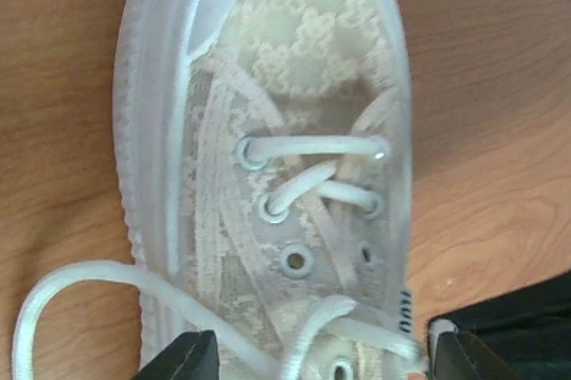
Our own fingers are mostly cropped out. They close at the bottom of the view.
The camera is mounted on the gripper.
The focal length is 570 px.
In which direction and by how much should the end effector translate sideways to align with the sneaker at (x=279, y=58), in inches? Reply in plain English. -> Measured left/right from the fingertips, the sneaker at (x=279, y=58) sits 0.6in to the left.
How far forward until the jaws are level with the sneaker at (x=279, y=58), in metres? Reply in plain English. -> Counting only the direction the gripper points, the sneaker at (x=279, y=58) is ahead of the jaw tips by 0.100m.
